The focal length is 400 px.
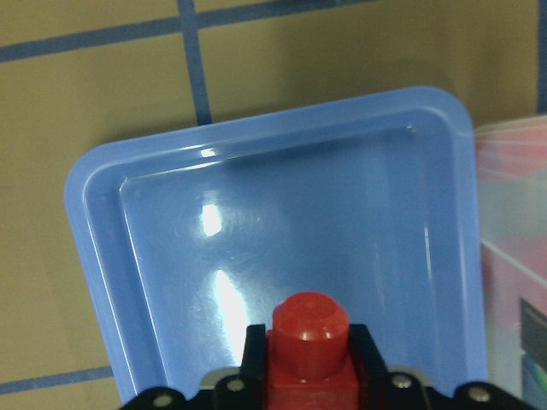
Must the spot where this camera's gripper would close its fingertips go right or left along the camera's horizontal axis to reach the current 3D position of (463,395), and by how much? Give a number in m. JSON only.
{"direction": "right", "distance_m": 0.037}

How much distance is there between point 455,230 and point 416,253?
0.040 m

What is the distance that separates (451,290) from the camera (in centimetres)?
28.2

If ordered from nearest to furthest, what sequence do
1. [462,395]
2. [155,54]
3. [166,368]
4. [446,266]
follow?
[462,395]
[155,54]
[446,266]
[166,368]

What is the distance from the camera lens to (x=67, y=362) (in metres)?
0.302

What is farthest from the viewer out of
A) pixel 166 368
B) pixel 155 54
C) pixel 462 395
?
pixel 166 368

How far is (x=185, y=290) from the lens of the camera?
295mm

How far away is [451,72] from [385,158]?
73 mm

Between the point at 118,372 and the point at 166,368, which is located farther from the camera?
the point at 166,368

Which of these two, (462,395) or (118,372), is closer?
(462,395)

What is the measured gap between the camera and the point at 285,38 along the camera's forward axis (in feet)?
0.863

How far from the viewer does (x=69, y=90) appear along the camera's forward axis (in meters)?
0.263

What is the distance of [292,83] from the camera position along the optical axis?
269mm

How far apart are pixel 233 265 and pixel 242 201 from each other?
0.049 meters

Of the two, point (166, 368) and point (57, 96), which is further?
point (166, 368)

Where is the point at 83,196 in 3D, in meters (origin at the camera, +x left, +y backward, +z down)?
(0.121, -0.250, -0.006)

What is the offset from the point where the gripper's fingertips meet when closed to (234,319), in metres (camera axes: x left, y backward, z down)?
(0.044, -0.140, 0.028)

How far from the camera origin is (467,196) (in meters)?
0.256

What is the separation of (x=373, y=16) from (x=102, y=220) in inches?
8.86

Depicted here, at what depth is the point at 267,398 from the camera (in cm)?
11.1

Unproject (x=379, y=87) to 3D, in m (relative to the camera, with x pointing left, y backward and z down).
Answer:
(-0.071, -0.272, -0.082)

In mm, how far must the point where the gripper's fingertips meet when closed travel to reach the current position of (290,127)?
138

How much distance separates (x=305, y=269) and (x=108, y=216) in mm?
144

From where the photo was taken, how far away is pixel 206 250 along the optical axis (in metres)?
0.289

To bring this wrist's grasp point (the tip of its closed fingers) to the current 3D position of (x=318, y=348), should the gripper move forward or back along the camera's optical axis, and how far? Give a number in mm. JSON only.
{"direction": "back", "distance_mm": 36}

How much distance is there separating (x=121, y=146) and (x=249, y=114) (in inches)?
3.37

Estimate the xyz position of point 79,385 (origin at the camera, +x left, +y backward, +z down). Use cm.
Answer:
(15.3, -30.7, 13.9)
